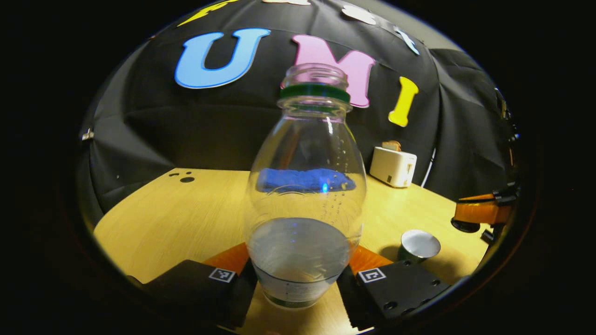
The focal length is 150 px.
1. How far away does pixel (413, 115) sit from the point where this was shot?
536 mm
2. What depth does the camera see pixel (281, 243) at?
70 mm
3. distance camera pixel (294, 150)
72 mm
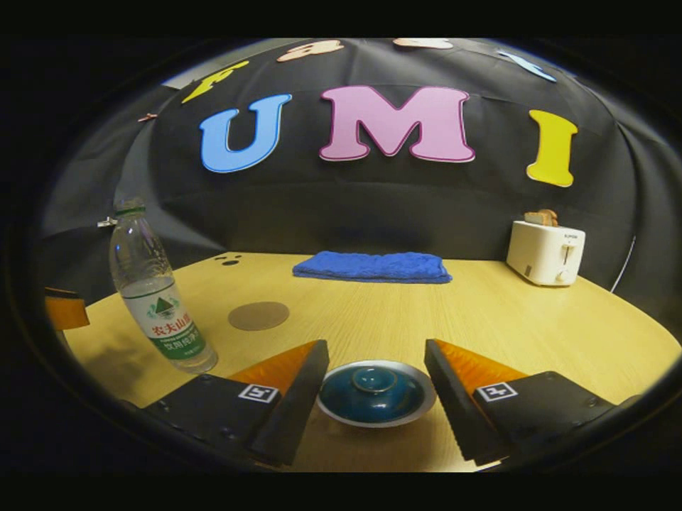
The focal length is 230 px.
4. How far away does pixel (186, 216) sit from the point where this was shot?
767 mm
5. What depth does the camera see pixel (409, 218) at?
582 mm
6. distance camera pixel (265, 108)
532 mm
